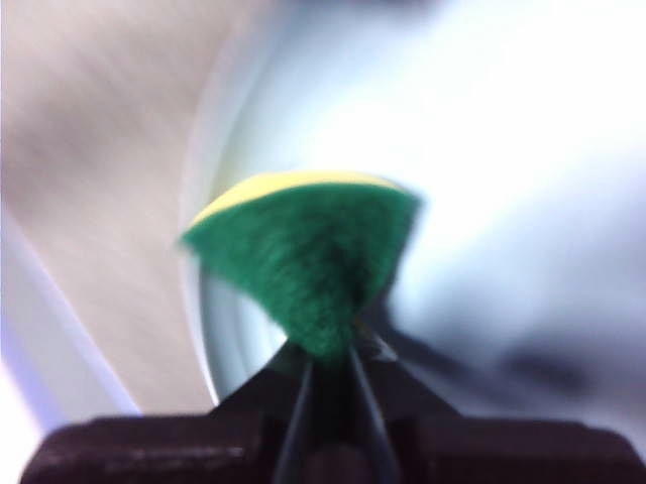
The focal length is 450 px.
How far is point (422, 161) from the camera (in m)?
0.137
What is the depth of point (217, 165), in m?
0.176
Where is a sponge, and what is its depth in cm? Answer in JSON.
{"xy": [310, 242], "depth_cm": 13.1}
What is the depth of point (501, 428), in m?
0.058
